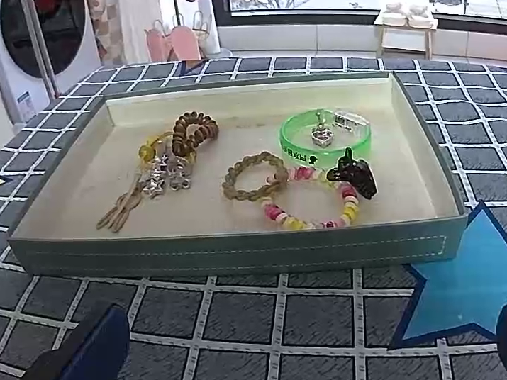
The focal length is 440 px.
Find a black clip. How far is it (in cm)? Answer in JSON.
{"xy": [355, 176], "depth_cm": 29.8}
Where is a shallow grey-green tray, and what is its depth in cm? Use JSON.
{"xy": [238, 252], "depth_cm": 23.9}
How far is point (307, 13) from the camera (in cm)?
200.3
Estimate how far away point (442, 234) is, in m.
0.240
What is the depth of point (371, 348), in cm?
20.9
